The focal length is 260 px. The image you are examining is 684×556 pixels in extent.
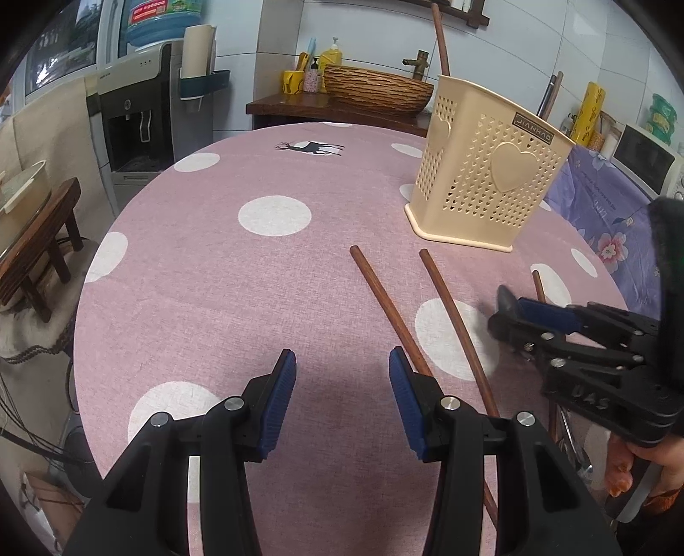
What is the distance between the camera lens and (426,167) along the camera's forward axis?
23.0 centimetres

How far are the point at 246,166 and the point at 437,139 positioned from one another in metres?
0.239

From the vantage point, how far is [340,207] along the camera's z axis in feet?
0.859

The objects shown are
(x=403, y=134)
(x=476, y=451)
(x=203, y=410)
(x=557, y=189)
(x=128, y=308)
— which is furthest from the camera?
(x=557, y=189)

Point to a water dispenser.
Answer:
(137, 115)

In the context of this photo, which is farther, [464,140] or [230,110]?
[230,110]

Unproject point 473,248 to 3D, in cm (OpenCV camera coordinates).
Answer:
(14.0, -4.1, 25.5)

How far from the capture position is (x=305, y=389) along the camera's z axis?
5.39 inches

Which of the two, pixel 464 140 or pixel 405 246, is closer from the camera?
pixel 464 140

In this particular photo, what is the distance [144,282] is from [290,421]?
0.153 meters

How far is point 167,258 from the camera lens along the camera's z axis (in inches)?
7.18

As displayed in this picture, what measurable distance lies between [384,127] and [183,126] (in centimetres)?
62.6

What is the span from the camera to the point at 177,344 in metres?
0.139

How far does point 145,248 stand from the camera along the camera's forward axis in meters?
0.186

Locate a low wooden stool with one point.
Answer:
[38,239]

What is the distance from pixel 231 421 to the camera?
2.47 inches

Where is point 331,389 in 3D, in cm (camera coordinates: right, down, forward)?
(-0.6, 5.7, 13.9)

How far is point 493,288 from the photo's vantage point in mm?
217

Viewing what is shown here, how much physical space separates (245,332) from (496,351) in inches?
7.04
